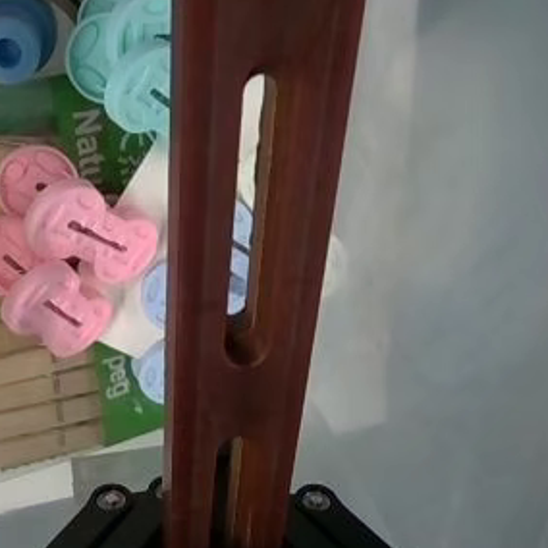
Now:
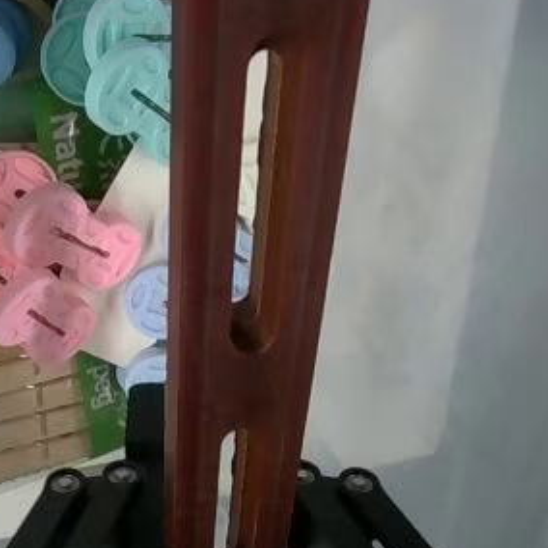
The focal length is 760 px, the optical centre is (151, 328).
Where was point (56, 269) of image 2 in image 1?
[74, 262]
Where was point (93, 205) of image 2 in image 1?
[112, 200]
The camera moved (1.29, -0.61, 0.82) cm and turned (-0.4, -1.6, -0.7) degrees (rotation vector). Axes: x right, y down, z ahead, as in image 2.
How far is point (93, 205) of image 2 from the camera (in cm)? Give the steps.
In image 1: (112, 200)
Lens distortion: small
Corrected for the turn = (112, 200) rotated by (0.4, 1.6, 0.7) degrees = (135, 194)
Disparity in x = 135 − 93 = 42 px
Pixels from centre = 135 − 151 = -16 px
Depth = (focal length × move right − pixels from centre × move ahead) ÷ disparity = (760 × 1.29 − (-16) × 0.82) ÷ 42 = (980.4 − (-13.12)) ÷ 42 = 993.52 ÷ 42 = 23.7 cm
